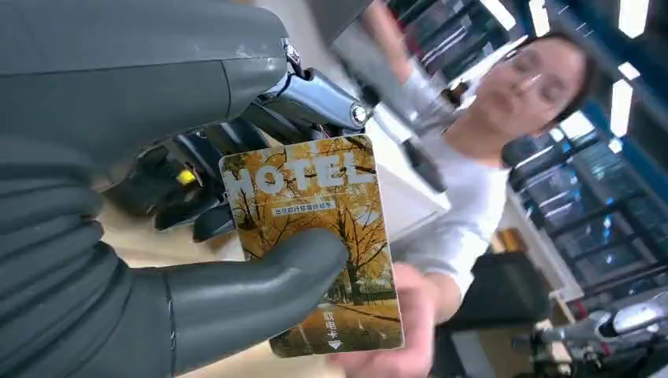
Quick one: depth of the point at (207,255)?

That's 41.1 cm.

